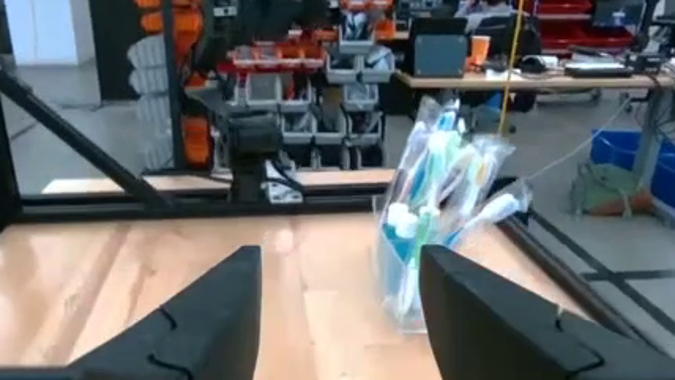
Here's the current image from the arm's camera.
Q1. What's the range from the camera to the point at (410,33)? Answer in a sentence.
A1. The range from the camera to the point at (410,33) is 226.5 cm.

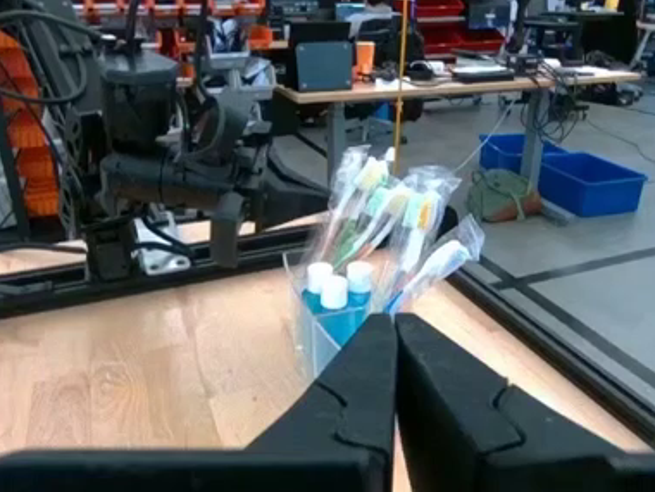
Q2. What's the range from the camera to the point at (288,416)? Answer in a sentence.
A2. The range from the camera to the point at (288,416) is 6.7 cm.

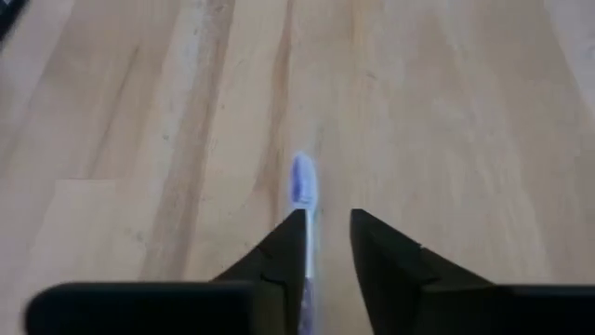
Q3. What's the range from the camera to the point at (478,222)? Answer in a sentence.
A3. The range from the camera to the point at (478,222) is 16.2 cm.

